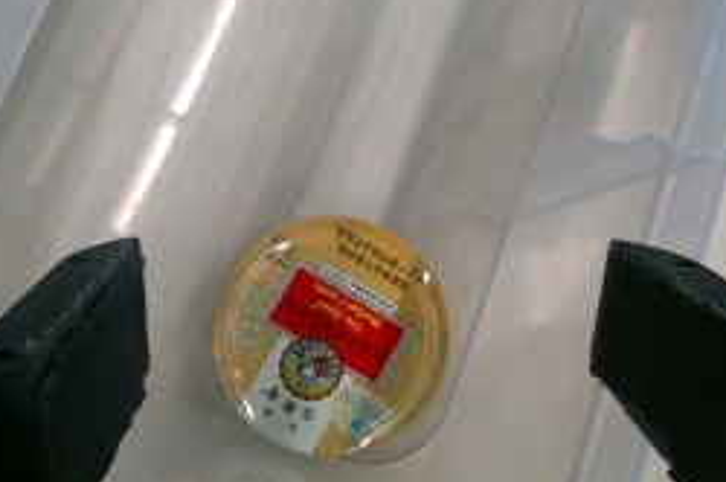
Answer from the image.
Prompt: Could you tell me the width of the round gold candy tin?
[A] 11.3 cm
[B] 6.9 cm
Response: [B] 6.9 cm

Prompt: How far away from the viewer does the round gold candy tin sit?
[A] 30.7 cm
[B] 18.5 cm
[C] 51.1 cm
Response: [B] 18.5 cm

